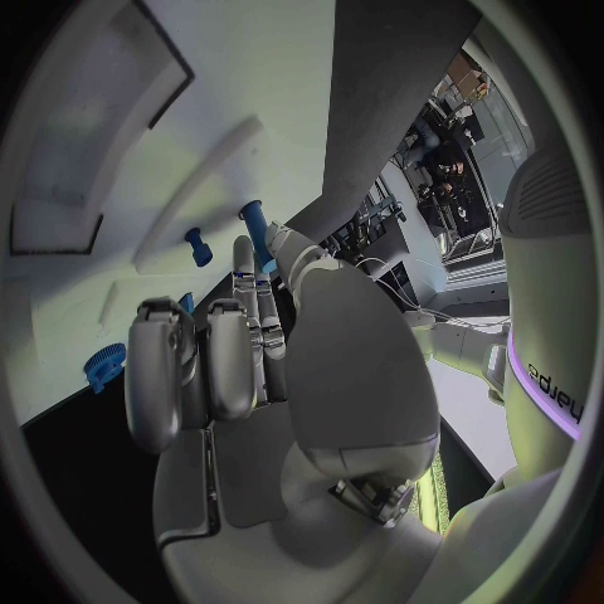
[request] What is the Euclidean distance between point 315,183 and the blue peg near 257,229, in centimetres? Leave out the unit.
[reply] 10.1
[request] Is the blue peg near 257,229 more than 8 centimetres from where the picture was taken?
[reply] Yes
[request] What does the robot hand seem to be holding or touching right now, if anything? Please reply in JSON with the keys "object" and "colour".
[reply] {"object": "cylindrical piece at the fingertips", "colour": "blue"}
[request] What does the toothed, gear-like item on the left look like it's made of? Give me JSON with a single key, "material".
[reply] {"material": "plastic"}
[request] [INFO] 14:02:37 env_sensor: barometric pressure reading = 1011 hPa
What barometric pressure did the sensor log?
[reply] 1011 hPa
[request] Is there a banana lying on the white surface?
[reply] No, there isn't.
